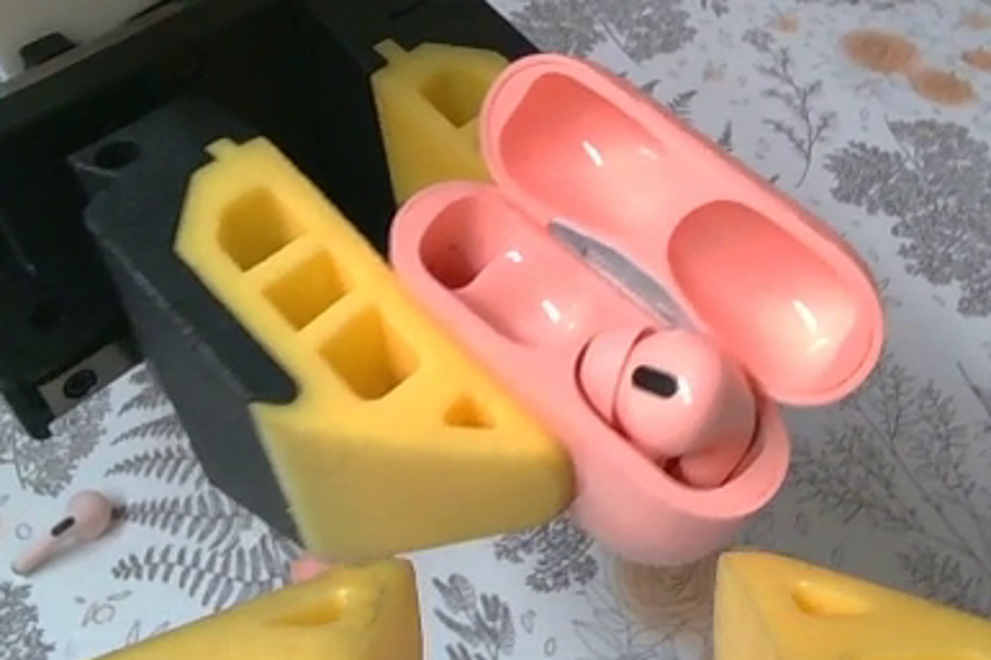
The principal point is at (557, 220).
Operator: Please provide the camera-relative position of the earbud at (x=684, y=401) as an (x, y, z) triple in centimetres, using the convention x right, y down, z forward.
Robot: (1.5, 2.1, 11.5)
